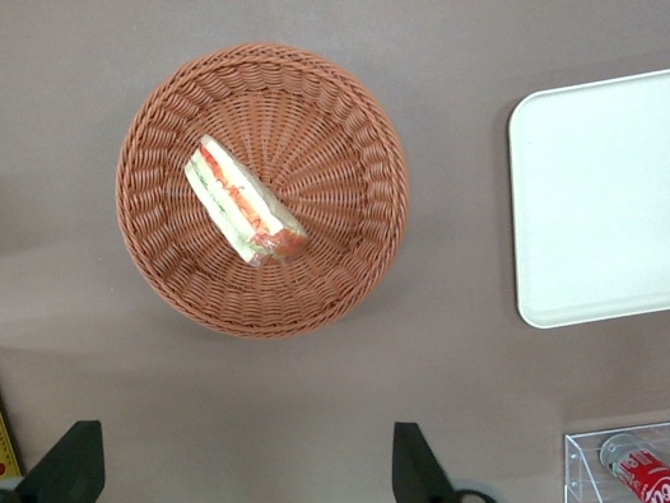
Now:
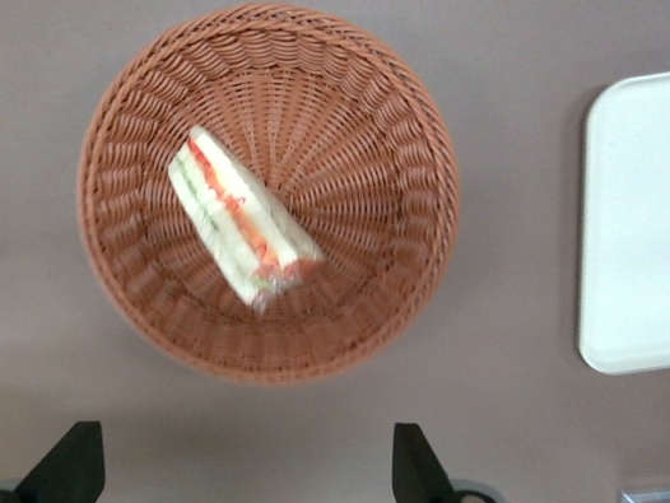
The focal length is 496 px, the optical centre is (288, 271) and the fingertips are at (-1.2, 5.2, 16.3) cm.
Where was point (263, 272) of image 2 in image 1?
[258, 238]
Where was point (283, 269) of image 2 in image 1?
[273, 235]
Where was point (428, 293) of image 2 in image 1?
[388, 261]
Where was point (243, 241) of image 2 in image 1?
[243, 217]
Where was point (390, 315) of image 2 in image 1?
[360, 279]
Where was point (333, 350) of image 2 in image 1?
[316, 310]
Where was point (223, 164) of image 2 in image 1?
[227, 162]
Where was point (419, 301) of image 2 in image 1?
[382, 267]
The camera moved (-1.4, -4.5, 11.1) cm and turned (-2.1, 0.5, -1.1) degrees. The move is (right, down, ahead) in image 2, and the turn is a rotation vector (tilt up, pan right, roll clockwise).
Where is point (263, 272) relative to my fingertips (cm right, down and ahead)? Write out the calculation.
Same point in image 1: (258, 238)
Lens distortion: small
Corrected for the turn = (258, 238) rotated by (2.1, -0.5, 1.1) degrees = (254, 219)
Disparity in y = 219 - 272 = -53 px
Pixels from centre = 219 - 271 = -52 px
Depth = (focal length · move down - pixels from centre · move ahead) / disparity = (496 · (-4.5) - (-52) · 11.1) / (-53) = (-2232 - (-577.2)) / (-53) = -1654.8 / (-53) = 31.2 cm
Right of the camera = (x - centre x) · depth / focal length = (263 - 288) · 31.2 / 496 = -1.6 cm
Down from the camera = (y - centre y) · depth / focal length = (272 - 271) · 31.2 / 496 = 0.1 cm
From the fingertips = (right, down, depth) - fingertips = (-1.6, 0.1, 31.2) - (-1.2, 5.2, 16.3) = (-0.4, -5.1, 14.9) cm
Between the fingers? no
